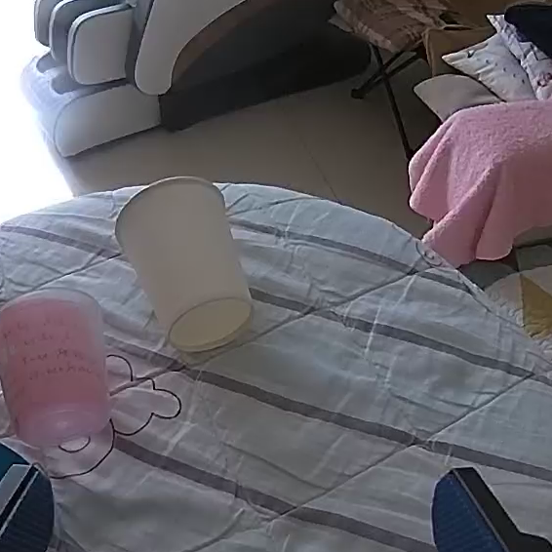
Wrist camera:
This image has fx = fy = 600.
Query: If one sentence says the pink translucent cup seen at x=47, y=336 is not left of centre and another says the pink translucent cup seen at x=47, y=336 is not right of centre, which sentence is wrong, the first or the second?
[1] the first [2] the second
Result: [1] the first
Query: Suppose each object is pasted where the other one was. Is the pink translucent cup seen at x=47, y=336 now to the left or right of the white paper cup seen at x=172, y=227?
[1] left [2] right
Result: [2] right
